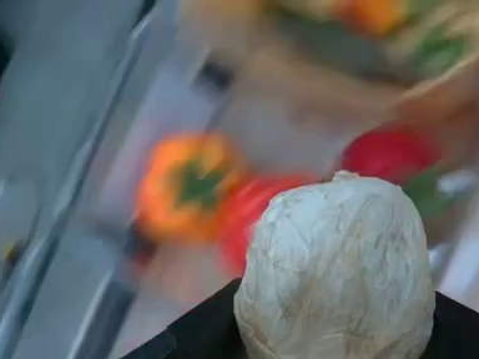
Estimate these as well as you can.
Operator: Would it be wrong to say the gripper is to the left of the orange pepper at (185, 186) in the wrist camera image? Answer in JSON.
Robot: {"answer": "yes"}
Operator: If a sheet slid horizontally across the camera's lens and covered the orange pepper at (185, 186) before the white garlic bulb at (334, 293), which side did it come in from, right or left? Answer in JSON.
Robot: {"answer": "left"}
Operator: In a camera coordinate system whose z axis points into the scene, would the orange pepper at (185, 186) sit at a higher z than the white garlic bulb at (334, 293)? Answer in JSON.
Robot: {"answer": "yes"}
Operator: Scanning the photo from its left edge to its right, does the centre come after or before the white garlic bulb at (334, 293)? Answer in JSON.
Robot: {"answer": "before"}
